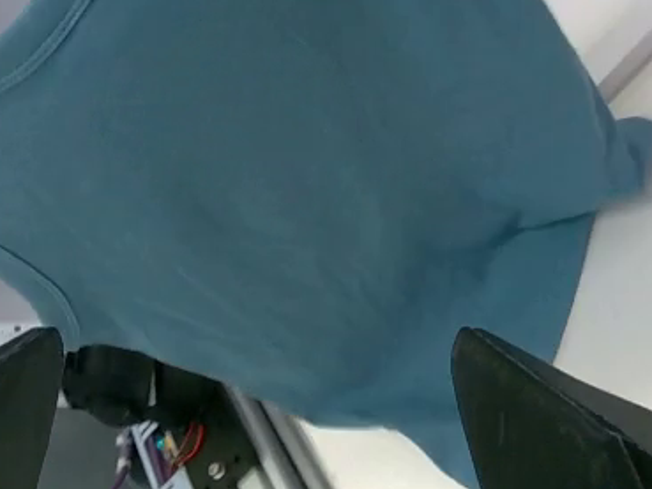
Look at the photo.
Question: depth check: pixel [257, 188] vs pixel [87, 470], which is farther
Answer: Pixel [87, 470]

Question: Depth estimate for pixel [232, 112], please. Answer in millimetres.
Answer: 288 mm

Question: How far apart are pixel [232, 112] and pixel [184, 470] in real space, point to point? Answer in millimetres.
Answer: 433 mm

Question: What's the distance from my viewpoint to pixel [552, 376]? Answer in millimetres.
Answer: 115 mm

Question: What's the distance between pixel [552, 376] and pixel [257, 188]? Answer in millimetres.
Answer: 219 mm

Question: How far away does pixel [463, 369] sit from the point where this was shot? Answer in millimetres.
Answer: 146 mm

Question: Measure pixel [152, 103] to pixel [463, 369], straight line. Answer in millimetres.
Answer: 176 mm

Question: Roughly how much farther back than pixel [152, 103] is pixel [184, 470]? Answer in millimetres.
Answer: 352 mm

